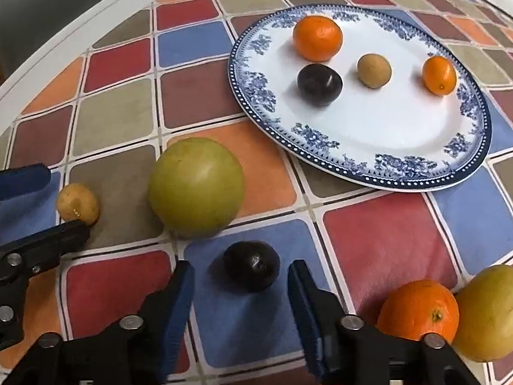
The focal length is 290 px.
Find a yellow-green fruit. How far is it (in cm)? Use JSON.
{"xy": [195, 188], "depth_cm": 12.4}
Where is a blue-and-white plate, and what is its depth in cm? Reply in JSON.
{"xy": [399, 137], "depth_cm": 17.1}
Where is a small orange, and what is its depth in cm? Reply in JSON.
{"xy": [440, 78], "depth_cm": 17.3}
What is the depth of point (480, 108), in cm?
16.7
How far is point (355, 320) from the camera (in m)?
0.08
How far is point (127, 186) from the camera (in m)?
0.17
